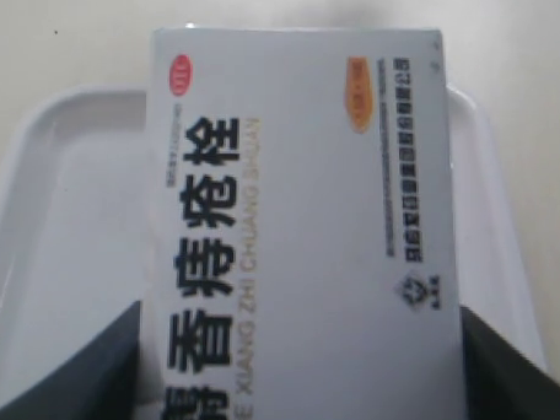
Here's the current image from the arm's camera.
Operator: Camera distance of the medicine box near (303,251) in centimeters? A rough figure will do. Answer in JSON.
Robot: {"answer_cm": 10}
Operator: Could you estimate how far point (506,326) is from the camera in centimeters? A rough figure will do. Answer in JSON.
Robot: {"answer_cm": 20}
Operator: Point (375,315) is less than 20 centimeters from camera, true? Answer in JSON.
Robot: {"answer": true}
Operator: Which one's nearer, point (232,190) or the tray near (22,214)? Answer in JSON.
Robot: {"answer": "point (232,190)"}
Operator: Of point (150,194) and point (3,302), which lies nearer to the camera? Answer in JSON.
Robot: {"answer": "point (150,194)"}
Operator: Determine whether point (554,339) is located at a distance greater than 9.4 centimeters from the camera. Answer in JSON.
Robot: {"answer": true}
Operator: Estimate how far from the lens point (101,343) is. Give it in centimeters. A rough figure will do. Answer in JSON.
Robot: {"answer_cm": 9}
